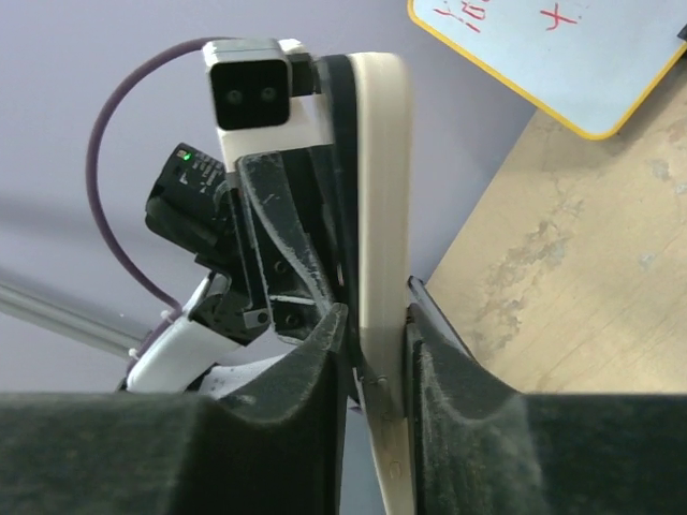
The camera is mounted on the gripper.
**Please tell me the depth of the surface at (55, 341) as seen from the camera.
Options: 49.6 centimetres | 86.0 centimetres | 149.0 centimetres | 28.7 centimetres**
86.0 centimetres

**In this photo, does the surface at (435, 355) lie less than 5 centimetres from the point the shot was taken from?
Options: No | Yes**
No

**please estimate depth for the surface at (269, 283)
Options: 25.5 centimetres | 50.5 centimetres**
25.5 centimetres

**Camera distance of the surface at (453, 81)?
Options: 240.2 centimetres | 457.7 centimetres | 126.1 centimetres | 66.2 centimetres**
66.2 centimetres

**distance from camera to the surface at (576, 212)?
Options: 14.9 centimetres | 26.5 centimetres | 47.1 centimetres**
47.1 centimetres

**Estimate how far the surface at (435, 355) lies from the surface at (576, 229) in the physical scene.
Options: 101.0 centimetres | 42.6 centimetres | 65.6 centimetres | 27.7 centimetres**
42.6 centimetres

